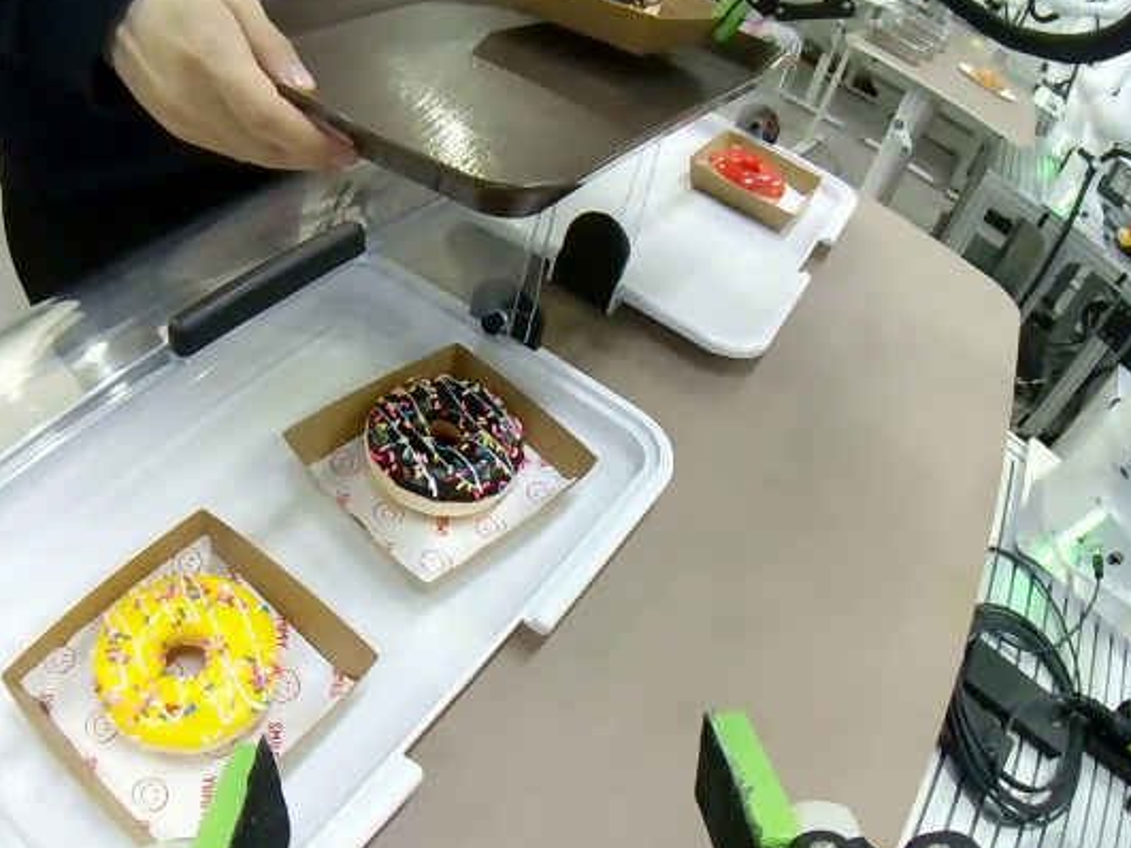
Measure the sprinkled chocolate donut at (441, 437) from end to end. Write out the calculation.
Real size ≈ 9.2 cm
Edge pixels: (395, 389), (495, 502)
Size in pixels = √((495 - 395)² + (502 - 389)²) = 151 px
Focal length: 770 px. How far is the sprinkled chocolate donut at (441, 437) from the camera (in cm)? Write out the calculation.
Distance from the camera = focal length × real size / size in pixels = 770 × 9.2 / 151 = 46.9 cm
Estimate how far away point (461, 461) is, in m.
0.439
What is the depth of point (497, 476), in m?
0.440
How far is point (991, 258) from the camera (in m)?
2.219
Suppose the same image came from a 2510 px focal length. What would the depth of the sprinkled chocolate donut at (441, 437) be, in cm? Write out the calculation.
Distance from the camera = focal length × real size / size in pixels = 2510 × 9.2 / 151 = 152.9 cm
